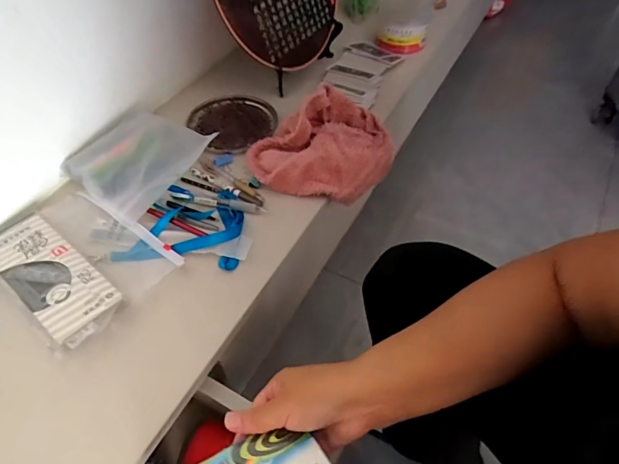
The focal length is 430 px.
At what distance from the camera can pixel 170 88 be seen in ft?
2.56

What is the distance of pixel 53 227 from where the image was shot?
0.54 m

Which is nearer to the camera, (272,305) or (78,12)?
(272,305)

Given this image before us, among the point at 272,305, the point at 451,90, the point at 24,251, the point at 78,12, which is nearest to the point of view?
the point at 24,251

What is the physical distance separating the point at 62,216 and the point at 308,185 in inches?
12.96

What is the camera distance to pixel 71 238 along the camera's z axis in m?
0.53

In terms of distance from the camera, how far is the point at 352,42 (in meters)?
0.79

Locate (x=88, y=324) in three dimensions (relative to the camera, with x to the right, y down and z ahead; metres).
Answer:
(-0.238, 0.099, 0.439)

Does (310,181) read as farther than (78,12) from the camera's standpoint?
No

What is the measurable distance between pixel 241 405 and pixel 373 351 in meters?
0.18

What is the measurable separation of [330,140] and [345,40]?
0.917ft

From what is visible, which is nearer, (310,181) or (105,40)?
(310,181)

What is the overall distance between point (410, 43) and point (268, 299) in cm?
50.9

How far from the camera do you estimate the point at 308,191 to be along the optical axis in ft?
1.91

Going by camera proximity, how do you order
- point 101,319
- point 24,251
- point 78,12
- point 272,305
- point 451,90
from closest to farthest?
point 101,319
point 24,251
point 272,305
point 78,12
point 451,90

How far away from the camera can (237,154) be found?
25.74 inches

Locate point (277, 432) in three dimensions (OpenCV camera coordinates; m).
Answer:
(-0.027, 0.168, 0.351)

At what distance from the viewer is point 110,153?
0.57 meters

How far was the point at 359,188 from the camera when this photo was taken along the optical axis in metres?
0.58

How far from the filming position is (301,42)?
28.04 inches

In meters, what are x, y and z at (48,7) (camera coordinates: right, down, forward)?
(-0.470, -0.402, 0.754)

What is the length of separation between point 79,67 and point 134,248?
1.598 feet

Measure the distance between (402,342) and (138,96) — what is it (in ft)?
2.29
